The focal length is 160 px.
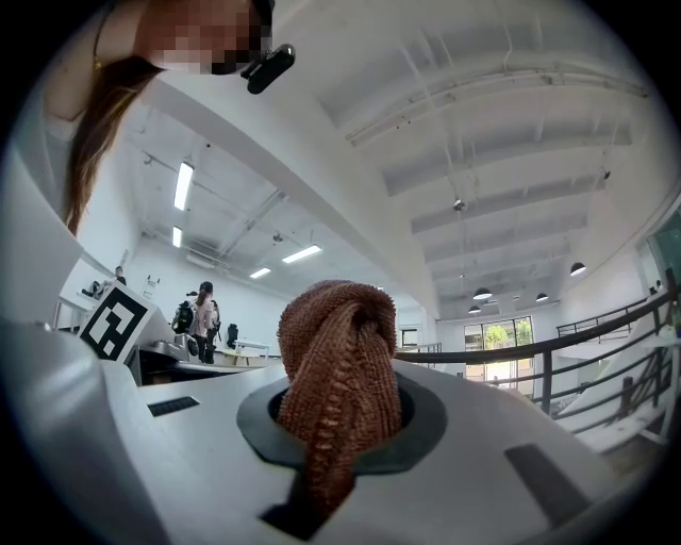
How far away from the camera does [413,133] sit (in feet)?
5.591

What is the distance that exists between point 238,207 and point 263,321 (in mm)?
5066

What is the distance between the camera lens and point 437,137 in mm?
1695

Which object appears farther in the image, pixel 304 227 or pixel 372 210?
pixel 304 227

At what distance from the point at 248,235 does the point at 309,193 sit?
3.922 metres

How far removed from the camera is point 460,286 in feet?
18.946

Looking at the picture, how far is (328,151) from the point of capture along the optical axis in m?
1.436

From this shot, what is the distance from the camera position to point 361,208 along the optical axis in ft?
5.884

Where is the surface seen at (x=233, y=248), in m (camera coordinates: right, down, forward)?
(-3.664, -0.899, 4.658)

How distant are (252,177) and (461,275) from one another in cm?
661.1

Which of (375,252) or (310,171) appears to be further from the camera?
(375,252)

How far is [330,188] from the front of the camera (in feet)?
4.503

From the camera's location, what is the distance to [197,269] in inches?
189.29

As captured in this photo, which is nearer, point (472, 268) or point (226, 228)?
point (226, 228)

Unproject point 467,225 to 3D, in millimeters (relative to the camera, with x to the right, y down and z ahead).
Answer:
(2903, -1202, 3189)

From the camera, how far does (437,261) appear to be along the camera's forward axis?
4.464 meters

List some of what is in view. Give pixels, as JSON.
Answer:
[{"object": "cloth", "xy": [338, 389]}]

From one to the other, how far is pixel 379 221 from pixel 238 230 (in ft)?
12.704
